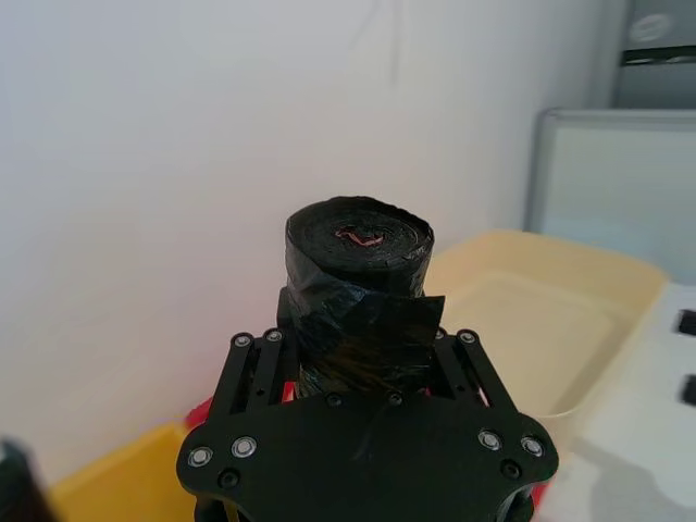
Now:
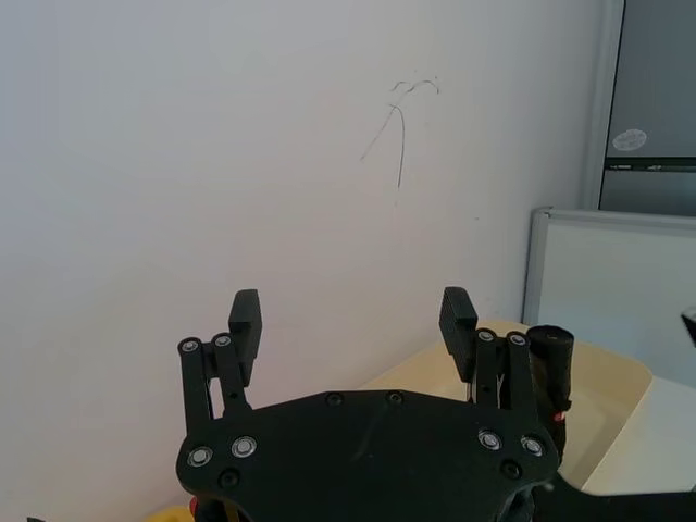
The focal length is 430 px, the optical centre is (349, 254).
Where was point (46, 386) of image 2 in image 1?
[73, 263]
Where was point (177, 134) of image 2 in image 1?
out of view
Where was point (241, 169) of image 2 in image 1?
[265, 25]
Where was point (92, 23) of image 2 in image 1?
out of view
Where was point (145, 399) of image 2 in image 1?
[176, 283]
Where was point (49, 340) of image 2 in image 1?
[70, 214]
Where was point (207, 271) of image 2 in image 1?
[232, 147]
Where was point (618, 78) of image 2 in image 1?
out of view
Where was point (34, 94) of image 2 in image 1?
out of view
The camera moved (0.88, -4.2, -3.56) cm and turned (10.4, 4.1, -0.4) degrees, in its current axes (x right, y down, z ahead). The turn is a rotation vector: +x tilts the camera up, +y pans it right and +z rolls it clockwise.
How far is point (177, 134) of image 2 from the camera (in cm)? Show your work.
Same point in image 1: out of view, so can't triangulate
Estimated depth ~ 36.3 cm
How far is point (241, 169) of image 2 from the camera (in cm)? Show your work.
Same point in image 1: (265, 25)
Lens distortion: small
Corrected for the turn = (265, 25) rotated by (-10.4, -4.1, 0.4) degrees = (241, 114)
Parallax in y = 114 - 169 = -55 px
Pixels from centre = 114 - 254 = -140 px
Depth = (focal length * move down - pixels from centre * move ahead) / parallax = (430 * (-4.2) - (-140) * (-3.56)) / (-55) = (-1806 - 498.4) / (-55) = -2304.4 / (-55) = 41.9 cm
